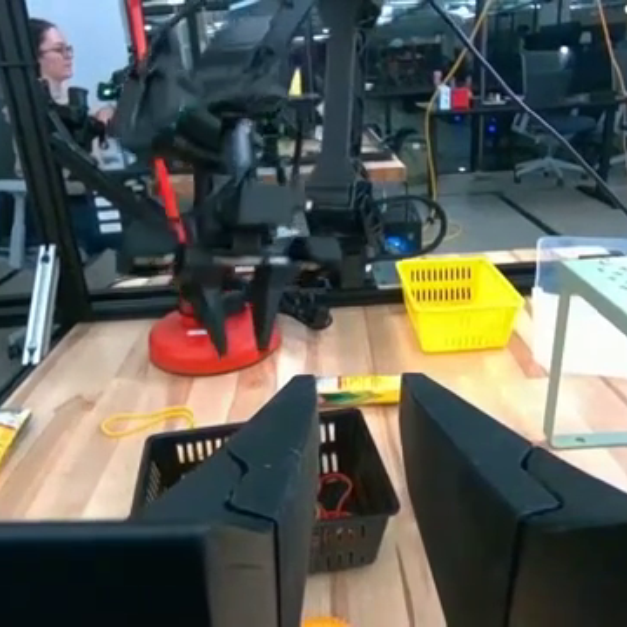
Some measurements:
The black basket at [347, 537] lies roughly 25 cm from the fingertips.
